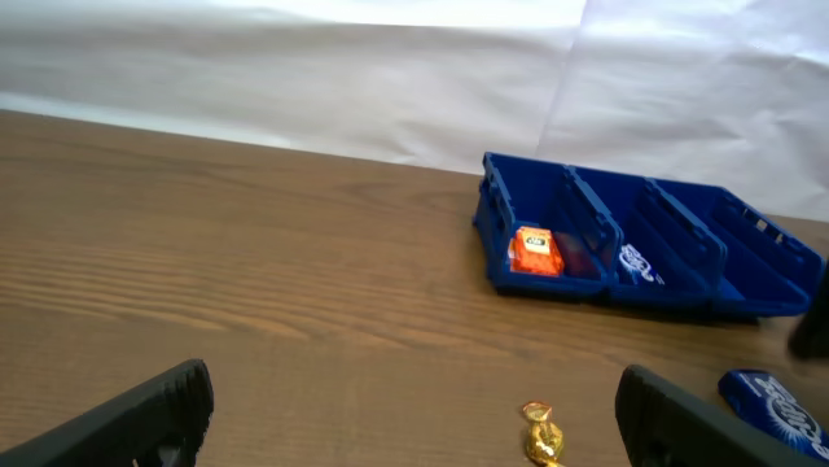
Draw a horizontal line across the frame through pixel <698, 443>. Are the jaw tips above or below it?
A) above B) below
A
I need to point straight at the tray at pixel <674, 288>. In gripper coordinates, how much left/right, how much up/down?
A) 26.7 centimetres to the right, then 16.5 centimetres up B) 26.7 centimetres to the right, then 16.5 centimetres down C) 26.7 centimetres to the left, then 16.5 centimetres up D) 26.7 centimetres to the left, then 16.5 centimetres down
B
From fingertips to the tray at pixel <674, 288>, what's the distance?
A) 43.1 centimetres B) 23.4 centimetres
A
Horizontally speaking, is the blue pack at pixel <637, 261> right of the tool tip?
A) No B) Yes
B
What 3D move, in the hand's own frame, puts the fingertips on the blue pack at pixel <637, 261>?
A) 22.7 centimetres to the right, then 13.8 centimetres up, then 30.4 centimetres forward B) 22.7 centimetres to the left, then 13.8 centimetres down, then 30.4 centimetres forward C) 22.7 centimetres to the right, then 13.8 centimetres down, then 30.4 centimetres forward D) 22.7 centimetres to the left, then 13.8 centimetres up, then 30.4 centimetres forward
C
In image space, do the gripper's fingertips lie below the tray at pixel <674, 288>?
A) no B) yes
B
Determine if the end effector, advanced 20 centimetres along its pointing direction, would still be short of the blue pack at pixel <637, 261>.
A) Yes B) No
A
